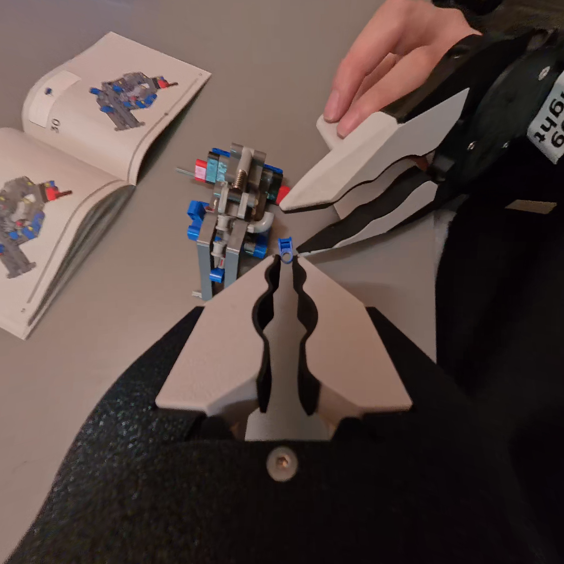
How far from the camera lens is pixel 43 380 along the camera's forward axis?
176 mm

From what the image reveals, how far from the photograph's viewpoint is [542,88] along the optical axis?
14.0 centimetres

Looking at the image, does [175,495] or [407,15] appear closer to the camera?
[175,495]

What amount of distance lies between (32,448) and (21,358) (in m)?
0.06

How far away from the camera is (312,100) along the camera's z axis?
245 millimetres

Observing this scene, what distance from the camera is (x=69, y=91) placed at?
0.21 meters

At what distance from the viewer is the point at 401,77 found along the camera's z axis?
132 mm

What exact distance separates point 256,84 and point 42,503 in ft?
1.17

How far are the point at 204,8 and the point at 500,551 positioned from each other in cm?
40.3

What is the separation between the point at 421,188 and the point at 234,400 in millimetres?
165

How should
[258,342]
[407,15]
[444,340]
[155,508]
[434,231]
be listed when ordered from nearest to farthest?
[155,508] < [258,342] < [407,15] < [444,340] < [434,231]

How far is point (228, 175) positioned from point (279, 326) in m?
0.11

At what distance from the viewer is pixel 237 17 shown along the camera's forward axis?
0.869 feet

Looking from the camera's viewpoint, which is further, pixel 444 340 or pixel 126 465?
pixel 444 340

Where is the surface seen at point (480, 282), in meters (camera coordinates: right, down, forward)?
(0.168, 0.001, 0.216)

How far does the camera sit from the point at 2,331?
0.599ft

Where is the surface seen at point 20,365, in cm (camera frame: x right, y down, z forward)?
(-17.8, 5.7, 17.8)

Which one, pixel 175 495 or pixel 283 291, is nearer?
pixel 175 495

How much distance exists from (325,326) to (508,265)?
0.21 metres

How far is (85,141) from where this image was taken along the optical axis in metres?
0.21

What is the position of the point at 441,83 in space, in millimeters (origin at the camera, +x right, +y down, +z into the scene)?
(70, -86, 113)

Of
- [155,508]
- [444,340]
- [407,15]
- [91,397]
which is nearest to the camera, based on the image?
[155,508]

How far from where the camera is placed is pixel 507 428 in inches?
6.93
